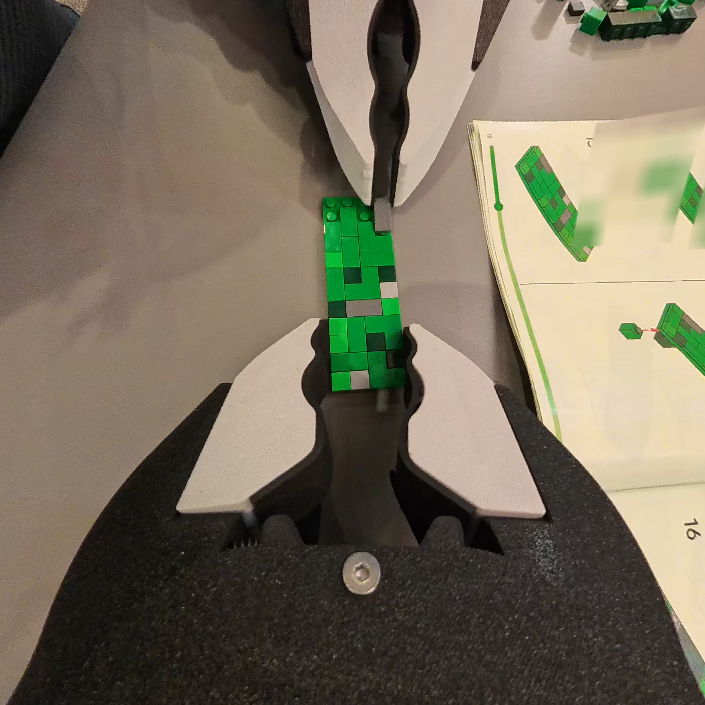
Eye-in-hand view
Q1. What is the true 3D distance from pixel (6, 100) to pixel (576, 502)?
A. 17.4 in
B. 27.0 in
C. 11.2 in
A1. C. 11.2 in

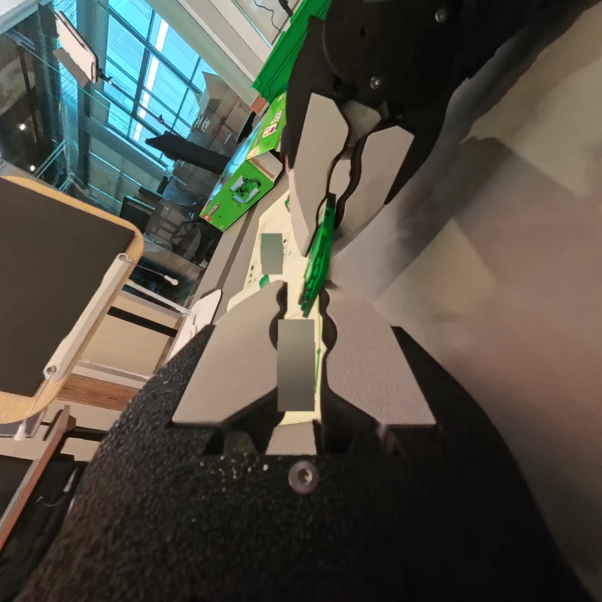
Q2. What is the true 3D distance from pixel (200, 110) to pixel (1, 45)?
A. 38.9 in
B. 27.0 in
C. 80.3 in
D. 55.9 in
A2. C. 80.3 in

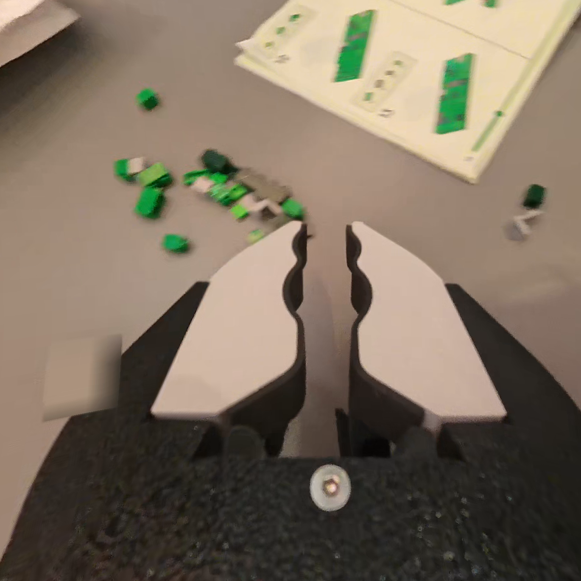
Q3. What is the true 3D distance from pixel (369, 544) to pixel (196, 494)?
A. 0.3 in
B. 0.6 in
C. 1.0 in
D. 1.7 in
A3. C. 1.0 in

